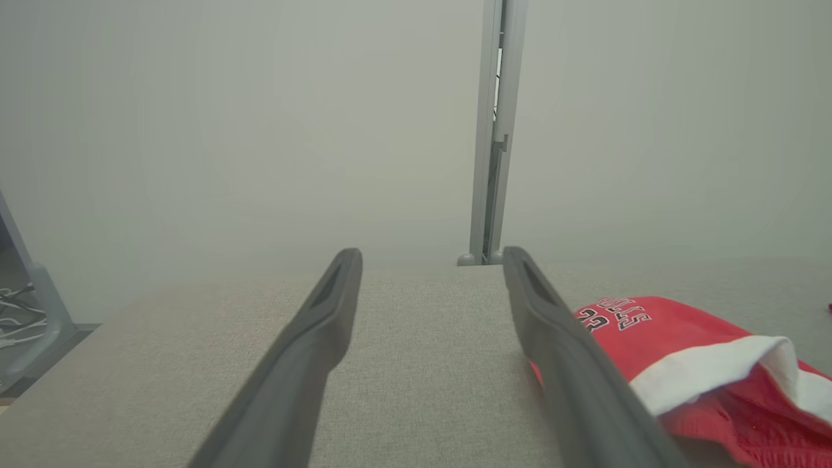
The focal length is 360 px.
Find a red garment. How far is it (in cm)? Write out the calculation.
Location: (786, 427)
Opposite edges: (716, 441), (763, 336)
Apparent span = √((763 − 716)² + (441 − 336)²) = 115 px
Real span ≈ 7.5 cm
Depth = focal length × real span / apparent span = 360 × 7.5 / 115 = 23.5 cm
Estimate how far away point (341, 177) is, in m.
0.697
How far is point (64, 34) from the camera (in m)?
0.540
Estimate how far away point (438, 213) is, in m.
0.747
